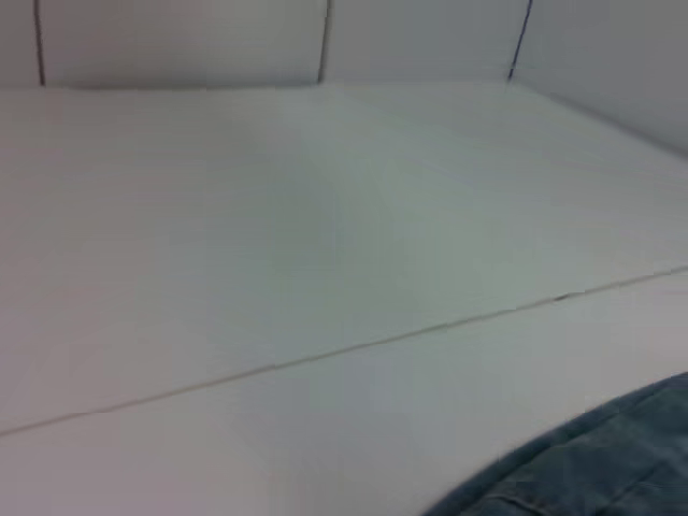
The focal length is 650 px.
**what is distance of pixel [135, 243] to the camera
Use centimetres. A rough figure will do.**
52 centimeters

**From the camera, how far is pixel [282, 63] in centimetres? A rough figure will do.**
94 centimeters

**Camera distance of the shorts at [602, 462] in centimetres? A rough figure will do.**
36 centimeters

